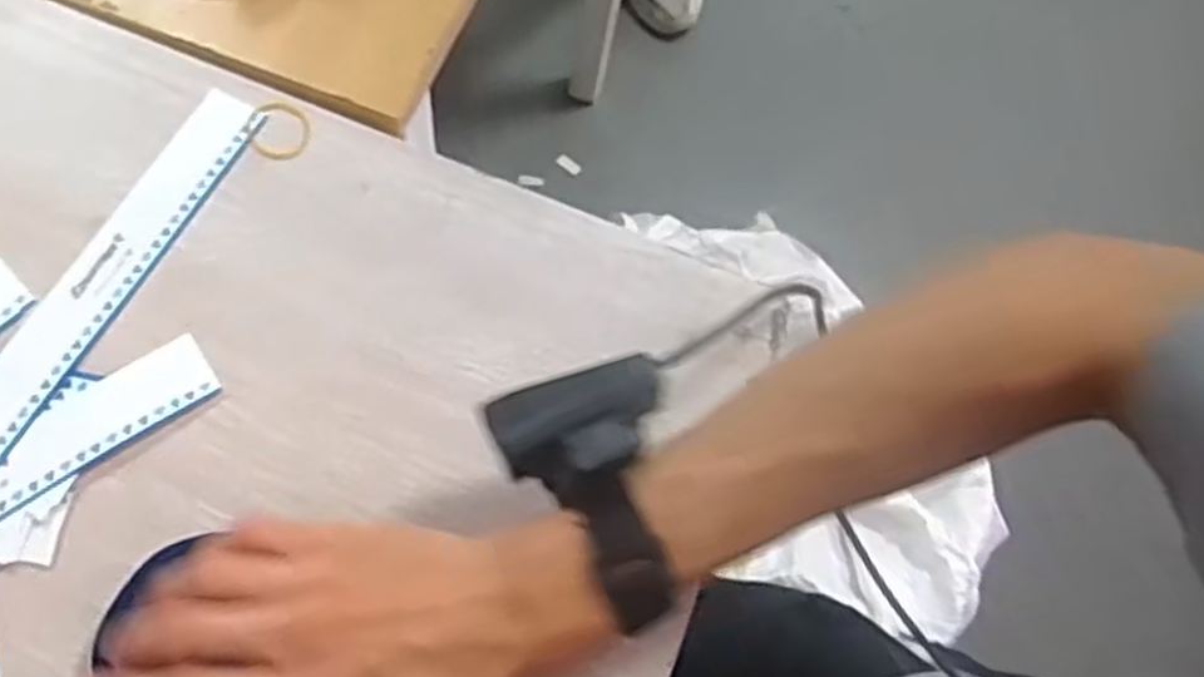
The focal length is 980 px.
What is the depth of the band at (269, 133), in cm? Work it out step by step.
Edges: (251, 136), (311, 136)
Actual size ≈ 3.1 cm
Size in the image = 311 - 251 = 60 px
Depth = focal length · actual size / size in the image = 980 · 3.1 / 60 = 50.6 cm
